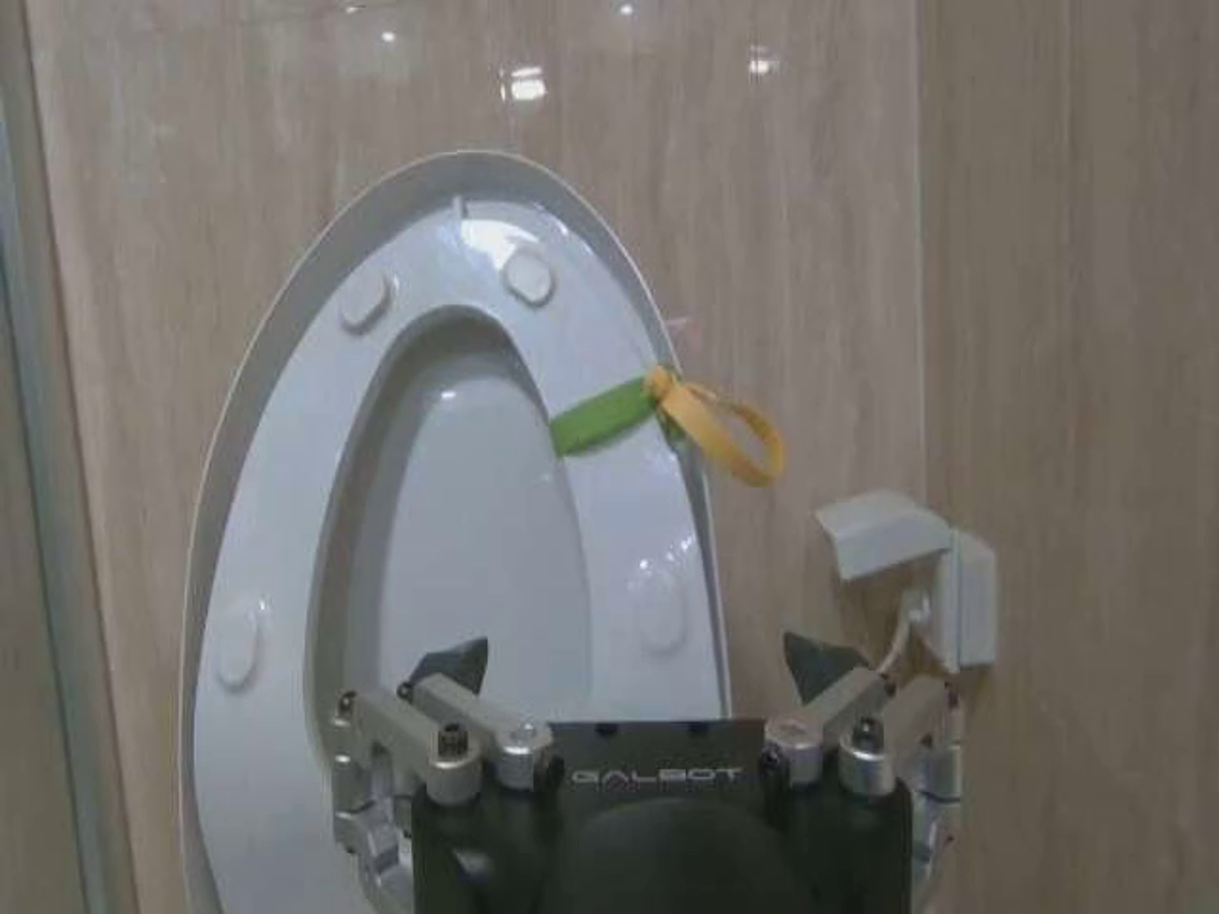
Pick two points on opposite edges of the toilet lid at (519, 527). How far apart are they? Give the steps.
Physical size ≈ 37.3 cm
Edges: (192, 541), (710, 520)
Size in the image = √((710 - 192)² + (541 - 520)²) = 518 px
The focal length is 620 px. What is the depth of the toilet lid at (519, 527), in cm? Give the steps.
Depth = focal length × physical size / size in the image = 620 × 37.3 / 518 = 44.6 cm
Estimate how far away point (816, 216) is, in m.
0.740
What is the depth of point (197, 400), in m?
0.789
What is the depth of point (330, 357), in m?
0.472
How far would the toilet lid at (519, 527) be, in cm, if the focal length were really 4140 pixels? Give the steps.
Depth = focal length × physical size / size in the image = 4140 × 37.3 / 518 = 298.1 cm
